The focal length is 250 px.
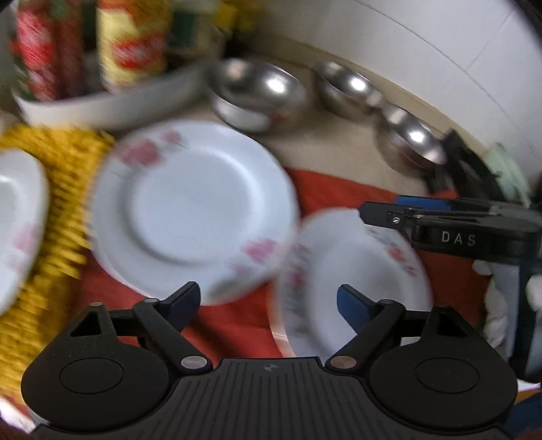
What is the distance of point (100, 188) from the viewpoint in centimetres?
17.2

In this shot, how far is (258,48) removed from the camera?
381 millimetres

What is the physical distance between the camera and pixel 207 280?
0.17 m

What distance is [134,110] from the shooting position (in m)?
0.20

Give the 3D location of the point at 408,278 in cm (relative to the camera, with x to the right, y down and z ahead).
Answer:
(14.0, 5.3, 23.1)

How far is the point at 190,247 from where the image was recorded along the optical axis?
187 millimetres

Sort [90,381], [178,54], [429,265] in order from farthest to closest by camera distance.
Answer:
1. [429,265]
2. [178,54]
3. [90,381]

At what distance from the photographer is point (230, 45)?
31.8 centimetres

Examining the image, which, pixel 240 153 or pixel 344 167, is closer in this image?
pixel 240 153

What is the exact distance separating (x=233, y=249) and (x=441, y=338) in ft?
0.52

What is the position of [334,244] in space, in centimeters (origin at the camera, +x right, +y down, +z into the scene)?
(5.6, 1.5, 22.3)

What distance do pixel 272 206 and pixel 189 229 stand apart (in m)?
0.07

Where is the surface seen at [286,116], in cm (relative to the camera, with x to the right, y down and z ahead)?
(1.4, -11.3, 24.0)

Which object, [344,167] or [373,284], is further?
[344,167]

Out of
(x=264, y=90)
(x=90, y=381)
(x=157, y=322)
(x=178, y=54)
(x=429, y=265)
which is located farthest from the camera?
(x=264, y=90)

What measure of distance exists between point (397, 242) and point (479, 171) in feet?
1.21

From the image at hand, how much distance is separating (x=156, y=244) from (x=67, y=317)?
94 millimetres

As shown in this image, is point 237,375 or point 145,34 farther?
point 145,34

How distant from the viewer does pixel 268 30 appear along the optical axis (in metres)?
0.36

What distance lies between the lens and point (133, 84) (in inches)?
7.06

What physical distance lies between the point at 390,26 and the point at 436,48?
0.11 m

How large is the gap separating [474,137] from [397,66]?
34.1cm

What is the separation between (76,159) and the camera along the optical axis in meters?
0.17
